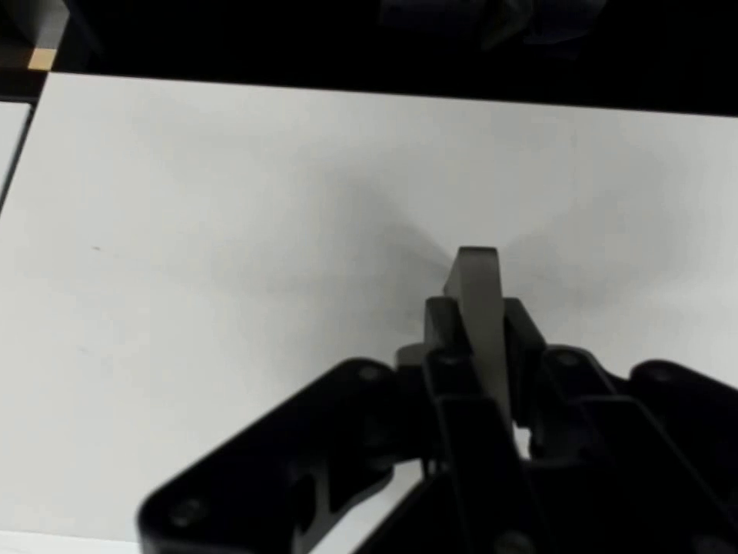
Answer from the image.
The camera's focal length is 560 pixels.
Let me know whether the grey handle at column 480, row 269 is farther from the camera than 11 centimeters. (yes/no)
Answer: yes
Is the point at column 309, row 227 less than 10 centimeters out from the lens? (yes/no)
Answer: no
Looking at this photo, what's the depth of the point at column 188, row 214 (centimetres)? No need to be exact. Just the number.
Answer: 22
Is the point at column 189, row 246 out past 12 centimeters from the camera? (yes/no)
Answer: yes
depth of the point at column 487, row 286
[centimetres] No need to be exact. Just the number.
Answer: 16
